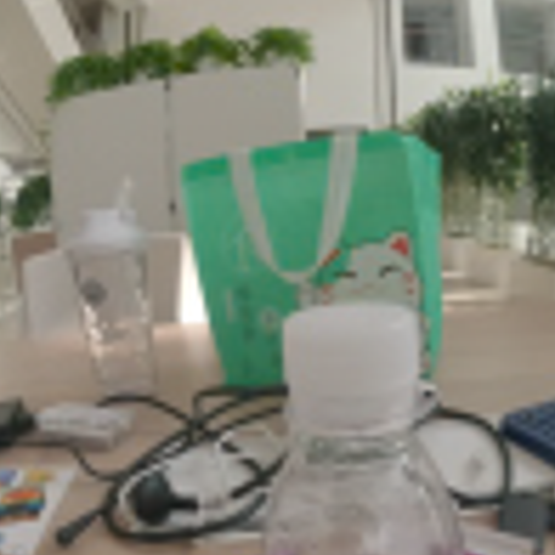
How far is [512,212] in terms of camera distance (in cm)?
342.6

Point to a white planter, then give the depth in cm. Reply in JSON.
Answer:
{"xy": [172, 121], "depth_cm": 271.3}

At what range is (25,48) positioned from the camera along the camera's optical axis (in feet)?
17.273

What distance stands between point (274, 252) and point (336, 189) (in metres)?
0.083

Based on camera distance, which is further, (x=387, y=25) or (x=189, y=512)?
(x=387, y=25)

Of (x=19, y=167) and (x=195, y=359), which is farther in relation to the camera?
(x=19, y=167)

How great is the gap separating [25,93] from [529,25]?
739.6cm

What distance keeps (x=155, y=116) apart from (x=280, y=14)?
594.2 centimetres

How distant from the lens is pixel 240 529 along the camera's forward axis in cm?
28.7

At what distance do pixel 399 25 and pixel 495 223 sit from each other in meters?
5.132

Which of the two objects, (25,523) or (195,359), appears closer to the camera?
(25,523)

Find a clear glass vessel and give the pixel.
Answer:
(110,274)

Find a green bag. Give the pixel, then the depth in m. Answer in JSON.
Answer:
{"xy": [314, 235], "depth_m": 0.464}

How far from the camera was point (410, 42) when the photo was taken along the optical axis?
23.590 feet

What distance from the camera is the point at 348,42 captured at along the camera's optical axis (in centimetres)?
746.9

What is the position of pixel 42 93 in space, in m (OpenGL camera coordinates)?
(-3.332, 2.657, -5.936)

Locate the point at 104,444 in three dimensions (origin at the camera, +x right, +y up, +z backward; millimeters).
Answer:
(-162, -143, -413)

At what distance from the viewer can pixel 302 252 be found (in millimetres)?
469

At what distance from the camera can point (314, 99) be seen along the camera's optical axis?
7625 mm

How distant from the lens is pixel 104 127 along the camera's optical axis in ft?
8.863
